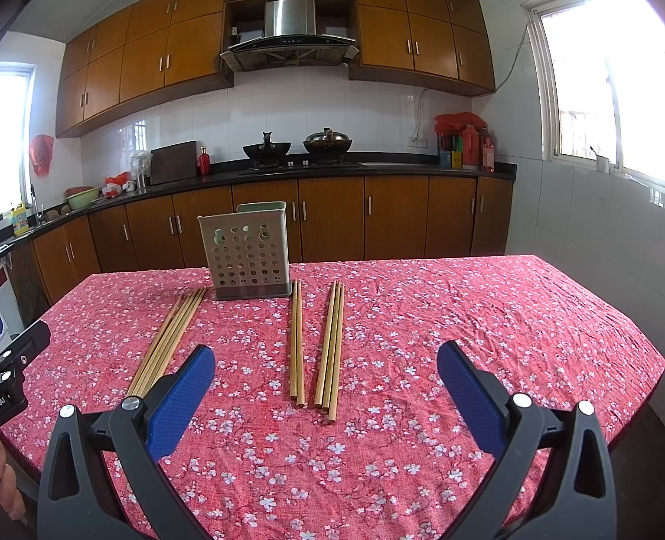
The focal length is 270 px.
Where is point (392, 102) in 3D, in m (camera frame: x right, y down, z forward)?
(0.491, -1.343, 1.805)

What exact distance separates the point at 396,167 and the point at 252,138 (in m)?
1.088

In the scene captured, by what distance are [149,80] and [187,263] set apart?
1355mm

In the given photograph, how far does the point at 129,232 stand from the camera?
1.376 meters

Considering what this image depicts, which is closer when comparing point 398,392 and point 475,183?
point 398,392

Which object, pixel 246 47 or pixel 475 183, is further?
pixel 475 183

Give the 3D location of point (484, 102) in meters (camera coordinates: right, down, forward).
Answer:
(1.304, -1.422, 1.686)

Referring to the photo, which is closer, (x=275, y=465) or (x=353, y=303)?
(x=275, y=465)

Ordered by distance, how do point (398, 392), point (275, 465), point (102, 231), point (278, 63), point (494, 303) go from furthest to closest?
point (278, 63), point (102, 231), point (494, 303), point (398, 392), point (275, 465)

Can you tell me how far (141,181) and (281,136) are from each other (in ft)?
3.959

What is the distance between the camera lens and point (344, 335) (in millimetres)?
338

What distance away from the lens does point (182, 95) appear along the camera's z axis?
1.507 m

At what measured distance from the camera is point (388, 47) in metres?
1.312

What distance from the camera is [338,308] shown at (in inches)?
15.46

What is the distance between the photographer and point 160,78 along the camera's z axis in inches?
46.12

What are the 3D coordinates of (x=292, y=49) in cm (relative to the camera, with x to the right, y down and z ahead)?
(-24.5, -141.5, 126.9)

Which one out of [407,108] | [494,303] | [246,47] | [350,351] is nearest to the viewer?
[350,351]

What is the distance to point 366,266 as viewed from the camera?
1.781 feet

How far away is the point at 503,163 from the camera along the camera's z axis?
1.625 m

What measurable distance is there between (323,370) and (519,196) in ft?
6.531

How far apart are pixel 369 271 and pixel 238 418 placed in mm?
370

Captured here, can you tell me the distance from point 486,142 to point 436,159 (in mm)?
517

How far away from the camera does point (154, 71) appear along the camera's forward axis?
1137 mm
